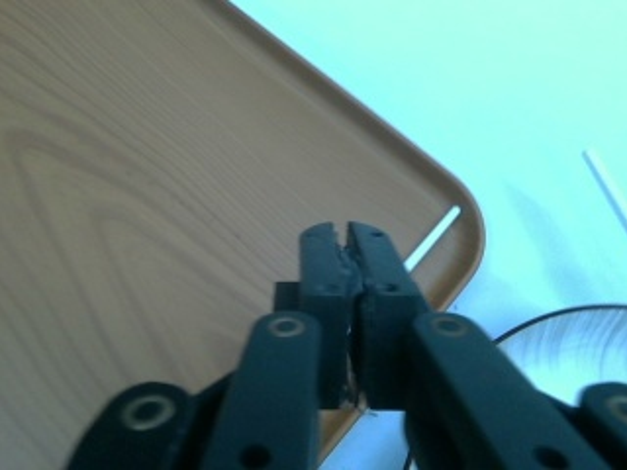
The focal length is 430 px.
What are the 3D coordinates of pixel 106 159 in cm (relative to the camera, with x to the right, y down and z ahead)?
(-9.7, -3.5, 19.7)

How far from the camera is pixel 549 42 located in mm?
244

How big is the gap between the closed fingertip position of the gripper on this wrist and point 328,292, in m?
0.036

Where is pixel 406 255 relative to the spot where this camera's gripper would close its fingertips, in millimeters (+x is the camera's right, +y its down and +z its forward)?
(34, 3, 76)

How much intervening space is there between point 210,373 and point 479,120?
179 mm

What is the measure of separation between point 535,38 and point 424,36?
65mm

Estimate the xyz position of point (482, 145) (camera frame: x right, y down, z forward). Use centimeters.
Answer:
(8.5, -4.5, 21.6)

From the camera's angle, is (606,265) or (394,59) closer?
(606,265)

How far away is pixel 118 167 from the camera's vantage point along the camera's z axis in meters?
0.196

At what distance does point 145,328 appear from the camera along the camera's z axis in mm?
171

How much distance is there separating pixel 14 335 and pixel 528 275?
220 mm

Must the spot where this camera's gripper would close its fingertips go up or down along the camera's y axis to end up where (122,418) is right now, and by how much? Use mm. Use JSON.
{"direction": "down", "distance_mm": 17}

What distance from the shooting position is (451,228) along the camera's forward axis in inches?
7.61

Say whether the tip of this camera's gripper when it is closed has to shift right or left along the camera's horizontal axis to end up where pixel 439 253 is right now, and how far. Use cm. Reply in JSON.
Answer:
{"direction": "right", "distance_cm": 4.9}

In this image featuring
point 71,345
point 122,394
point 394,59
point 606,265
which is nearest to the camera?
point 122,394

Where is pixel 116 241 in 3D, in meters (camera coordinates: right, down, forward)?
(-0.086, 0.003, 0.183)

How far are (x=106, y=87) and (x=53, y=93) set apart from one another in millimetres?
26

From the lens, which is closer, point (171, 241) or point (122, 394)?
point (122, 394)

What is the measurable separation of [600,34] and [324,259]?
0.260m

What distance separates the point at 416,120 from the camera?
21.9 cm

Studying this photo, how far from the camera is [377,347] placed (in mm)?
76

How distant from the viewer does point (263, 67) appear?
221 millimetres

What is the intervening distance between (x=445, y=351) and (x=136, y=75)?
211 mm

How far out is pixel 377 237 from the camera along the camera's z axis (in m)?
0.095

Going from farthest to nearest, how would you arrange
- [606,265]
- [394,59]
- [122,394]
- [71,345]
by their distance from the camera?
1. [394,59]
2. [606,265]
3. [71,345]
4. [122,394]

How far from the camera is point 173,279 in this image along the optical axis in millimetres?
179

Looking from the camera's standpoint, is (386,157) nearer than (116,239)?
No
